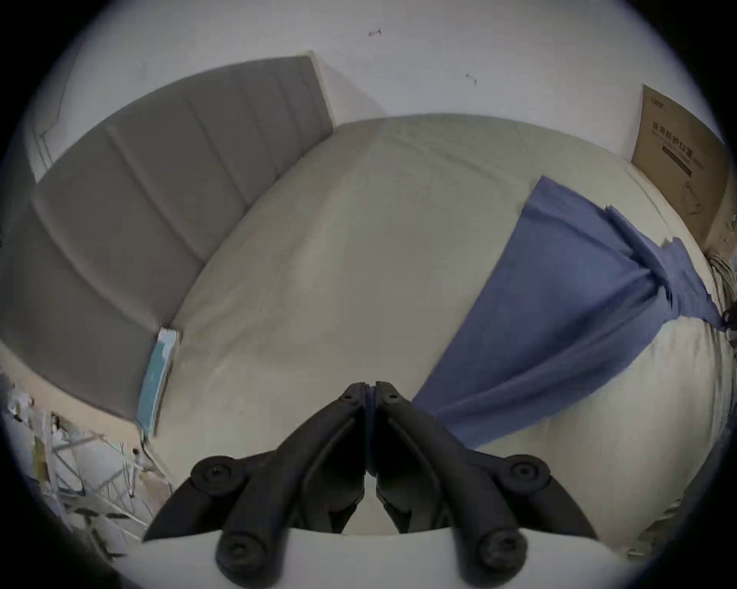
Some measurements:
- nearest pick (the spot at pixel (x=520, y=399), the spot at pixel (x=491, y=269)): The spot at pixel (x=520, y=399).
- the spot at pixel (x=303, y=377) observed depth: 17.8cm.
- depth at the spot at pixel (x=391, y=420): 7.7cm.
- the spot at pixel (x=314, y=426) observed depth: 7.1cm.
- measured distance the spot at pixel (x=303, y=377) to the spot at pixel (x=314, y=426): 11.5cm.
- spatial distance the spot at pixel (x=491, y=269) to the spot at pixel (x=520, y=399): 13.1cm.
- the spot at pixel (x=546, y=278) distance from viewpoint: 18.0cm.
